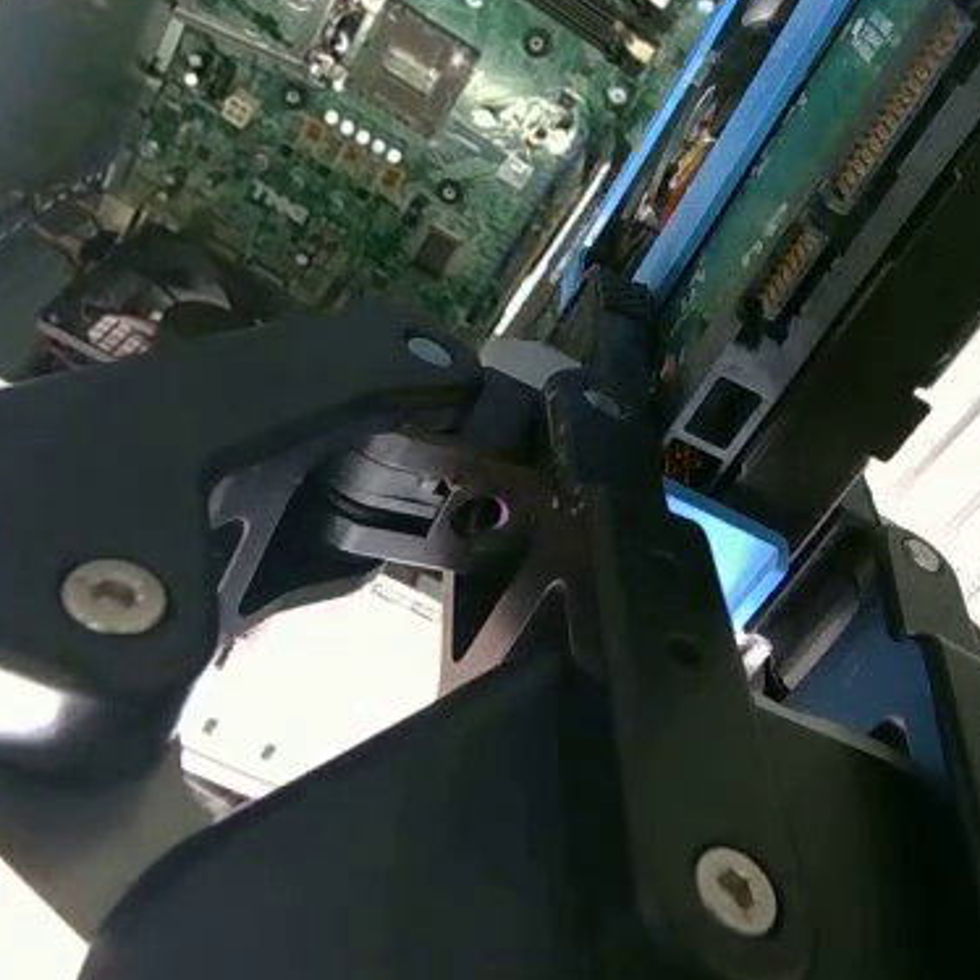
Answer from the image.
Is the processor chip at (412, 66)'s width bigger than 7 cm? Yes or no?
no

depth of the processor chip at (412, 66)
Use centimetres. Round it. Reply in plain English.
About 42 cm.

